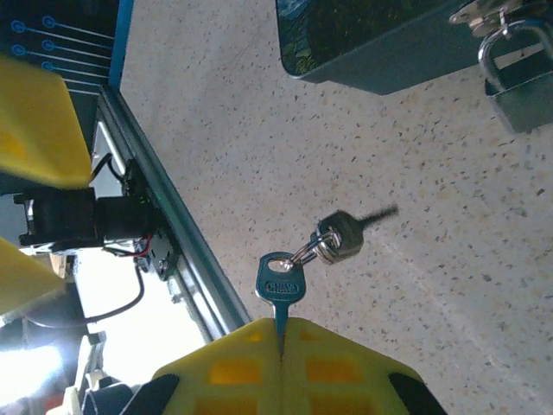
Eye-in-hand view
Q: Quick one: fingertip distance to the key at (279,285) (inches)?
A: 0.5 inches in a straight line.
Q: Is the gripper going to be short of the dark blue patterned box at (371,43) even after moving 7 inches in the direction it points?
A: no
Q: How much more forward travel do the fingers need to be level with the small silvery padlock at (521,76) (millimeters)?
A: 74 millimeters from the fingertips.
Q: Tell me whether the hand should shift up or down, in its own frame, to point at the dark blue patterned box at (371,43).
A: Shift up.
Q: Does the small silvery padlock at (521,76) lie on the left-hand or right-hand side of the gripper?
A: Right, no doubt.
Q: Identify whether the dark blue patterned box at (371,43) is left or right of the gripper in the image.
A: I'd say right.
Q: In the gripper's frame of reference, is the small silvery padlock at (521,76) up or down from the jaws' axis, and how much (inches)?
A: It's 2.4 inches up in the gripper's frame.
